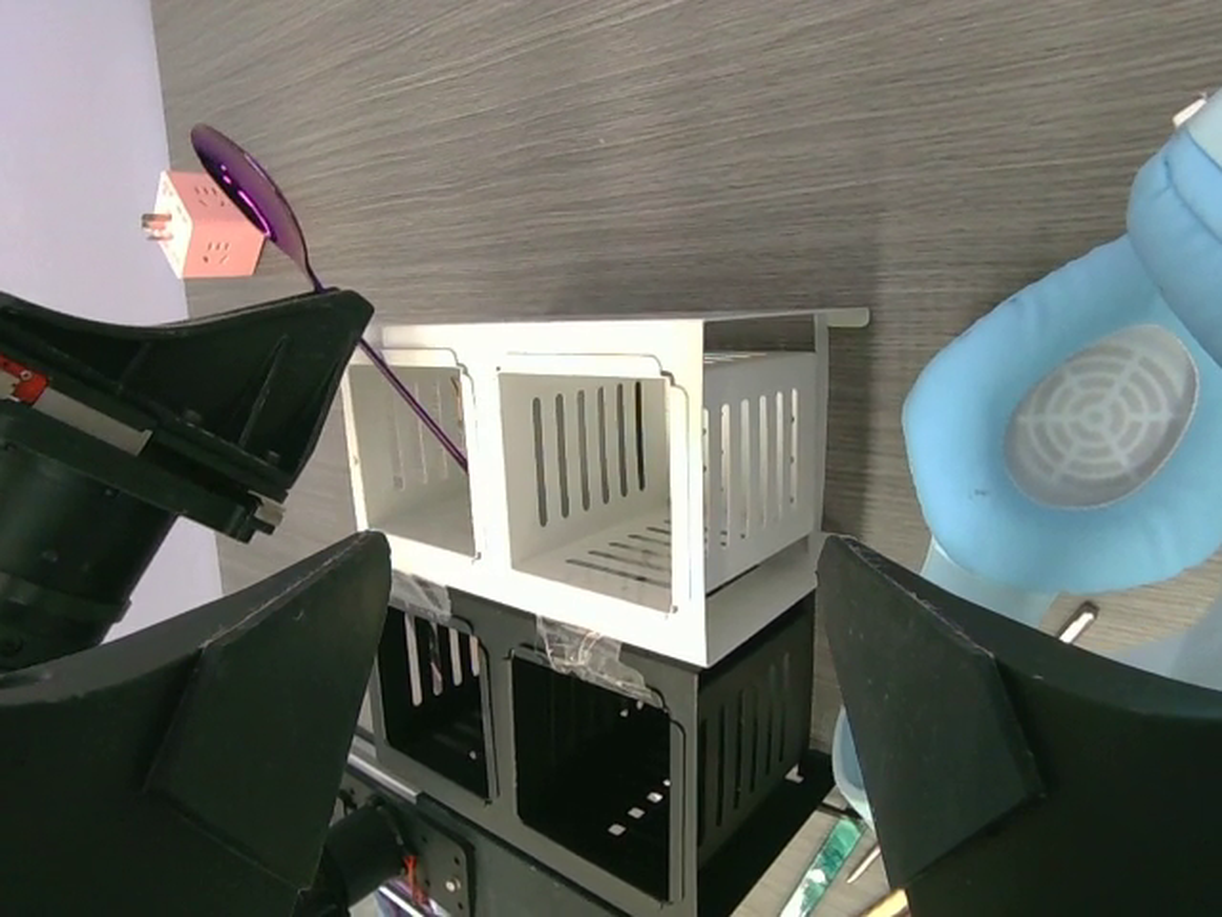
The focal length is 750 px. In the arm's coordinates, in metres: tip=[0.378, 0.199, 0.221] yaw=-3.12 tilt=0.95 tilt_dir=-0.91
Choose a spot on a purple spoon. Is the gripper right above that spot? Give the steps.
Purple spoon: at (249, 186)
Going straight down, the gripper lands at: (926, 439)
Error right in the picture: about -0.187 m
Error up in the picture: about 0.094 m
Picture right, in the arm's axes = (cos(yaw), sin(yaw)) = (cos(-3.12), sin(-3.12)) = (-1.000, -0.022)
Picture up, in the arm's axes = (-sin(yaw), cos(yaw)) = (0.022, -1.000)
Move = error right * picture right + error up * picture up = -0.187 * (-1.000, -0.022) + 0.094 * (0.022, -1.000) = (0.189, -0.090) m
New position = tip + move = (0.378, 0.199) + (0.189, -0.090) = (0.567, 0.109) m
Length of the move = sqrt(0.189^2 + (-0.090)^2) = 0.209 m
Lined up (within 0.02 m)? 0.209 >= 0.02, so no
